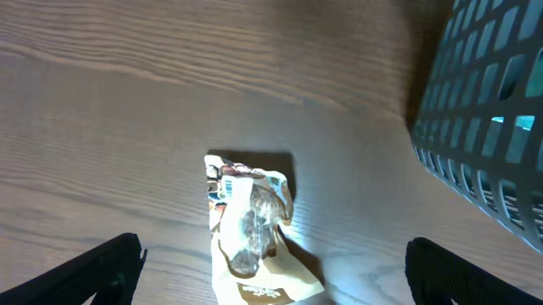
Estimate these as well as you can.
Question: Move the end effector until it points at the brown-and-white snack pouch — how far in each direction, sideways and vertical? Answer in a sentence.
Answer: The lateral and vertical move bringing the gripper in line with the brown-and-white snack pouch is 15 mm left and 216 mm down.

Question: How far does the camera sit from the brown-and-white snack pouch? Answer in a sentence.
Answer: The distance from the camera to the brown-and-white snack pouch is 341 mm.

